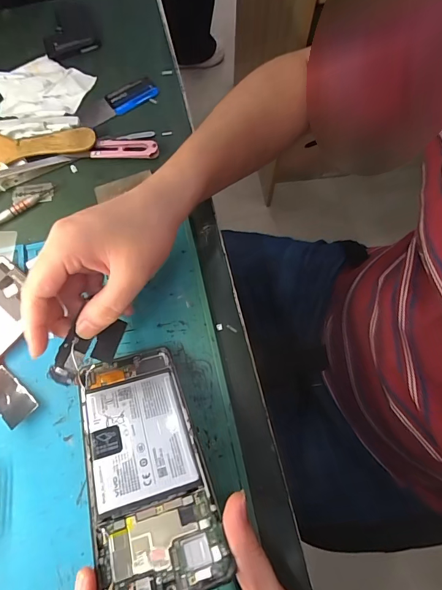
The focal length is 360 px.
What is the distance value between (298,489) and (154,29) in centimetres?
61.9

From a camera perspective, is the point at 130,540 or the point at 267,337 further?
the point at 267,337

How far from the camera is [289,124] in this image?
34.6 cm

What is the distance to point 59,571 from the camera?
9.72 inches

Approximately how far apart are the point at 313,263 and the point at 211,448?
1.293ft

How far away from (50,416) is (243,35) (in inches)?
49.52

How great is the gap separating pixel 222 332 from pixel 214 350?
18 millimetres

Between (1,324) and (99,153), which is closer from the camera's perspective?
(1,324)

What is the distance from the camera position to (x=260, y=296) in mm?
608

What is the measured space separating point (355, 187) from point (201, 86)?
27.63 inches

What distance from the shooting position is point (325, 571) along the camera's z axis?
3.037 feet

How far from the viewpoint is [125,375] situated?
0.278 metres

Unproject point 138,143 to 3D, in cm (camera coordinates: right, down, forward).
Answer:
(-8.5, -15.7, 36.8)

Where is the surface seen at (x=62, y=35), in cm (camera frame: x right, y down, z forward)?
(-18.8, -30.5, 41.7)

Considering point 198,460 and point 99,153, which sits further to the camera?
point 99,153

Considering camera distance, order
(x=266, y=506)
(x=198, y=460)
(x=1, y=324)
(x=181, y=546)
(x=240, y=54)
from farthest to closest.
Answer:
(x=240, y=54) → (x=1, y=324) → (x=266, y=506) → (x=198, y=460) → (x=181, y=546)

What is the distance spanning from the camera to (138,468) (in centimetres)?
22.8

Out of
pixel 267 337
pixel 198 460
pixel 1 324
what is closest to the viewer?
pixel 198 460

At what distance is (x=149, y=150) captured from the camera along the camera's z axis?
363 millimetres

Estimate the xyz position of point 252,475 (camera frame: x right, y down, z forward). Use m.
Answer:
(0.024, 0.138, 0.272)

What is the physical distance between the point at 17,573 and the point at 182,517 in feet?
0.468

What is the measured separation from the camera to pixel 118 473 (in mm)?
226

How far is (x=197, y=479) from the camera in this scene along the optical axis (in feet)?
0.744
